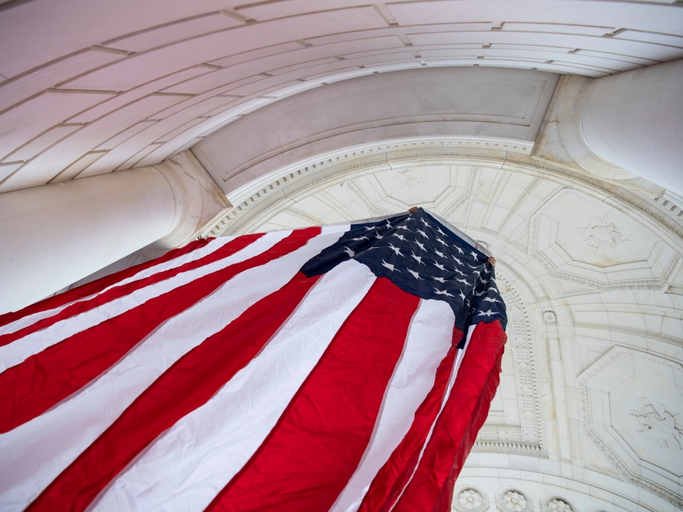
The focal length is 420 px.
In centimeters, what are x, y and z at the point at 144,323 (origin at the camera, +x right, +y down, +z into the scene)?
(-151, 52, 316)

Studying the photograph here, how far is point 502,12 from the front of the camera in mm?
3054

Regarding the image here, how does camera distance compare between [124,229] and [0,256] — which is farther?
[124,229]

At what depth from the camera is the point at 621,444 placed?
889cm

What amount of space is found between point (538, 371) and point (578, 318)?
152 cm

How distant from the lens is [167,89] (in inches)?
138

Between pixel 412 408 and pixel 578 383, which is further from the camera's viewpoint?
pixel 578 383

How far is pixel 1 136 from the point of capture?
2772 mm

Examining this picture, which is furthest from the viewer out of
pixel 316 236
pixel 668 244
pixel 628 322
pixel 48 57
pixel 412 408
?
pixel 628 322

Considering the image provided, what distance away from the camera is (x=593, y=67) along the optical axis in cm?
452

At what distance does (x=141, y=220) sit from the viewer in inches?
224

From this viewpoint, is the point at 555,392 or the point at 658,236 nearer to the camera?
the point at 658,236

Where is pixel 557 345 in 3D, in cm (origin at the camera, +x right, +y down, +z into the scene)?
(483, 201, 949)

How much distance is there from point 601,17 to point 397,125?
4.25m

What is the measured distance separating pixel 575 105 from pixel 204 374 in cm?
545

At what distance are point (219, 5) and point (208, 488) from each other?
8.62 feet

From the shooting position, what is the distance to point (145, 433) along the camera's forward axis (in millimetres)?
2334

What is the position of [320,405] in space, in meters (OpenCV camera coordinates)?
(-0.14, 1.02, 2.84)

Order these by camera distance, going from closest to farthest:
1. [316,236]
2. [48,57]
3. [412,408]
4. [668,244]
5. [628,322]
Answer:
[48,57] → [412,408] → [316,236] → [668,244] → [628,322]

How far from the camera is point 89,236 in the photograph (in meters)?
4.72

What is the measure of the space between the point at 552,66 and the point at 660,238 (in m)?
4.01

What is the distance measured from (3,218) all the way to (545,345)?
9948 millimetres

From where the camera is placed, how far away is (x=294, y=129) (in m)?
7.07
